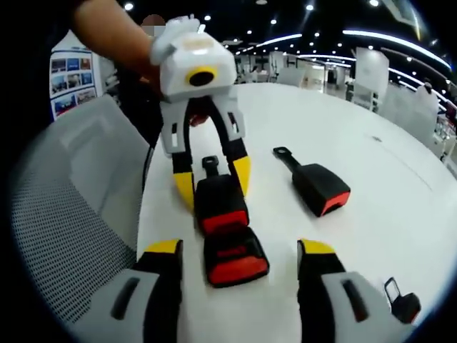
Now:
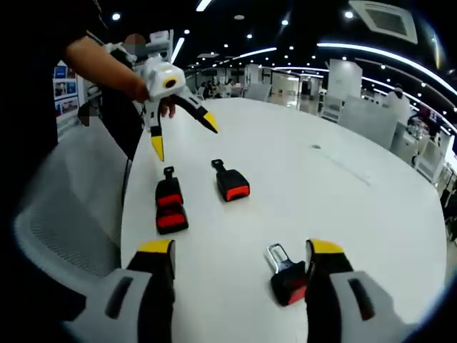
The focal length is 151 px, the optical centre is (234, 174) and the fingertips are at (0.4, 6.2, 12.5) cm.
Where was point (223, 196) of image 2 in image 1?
[310, 204]
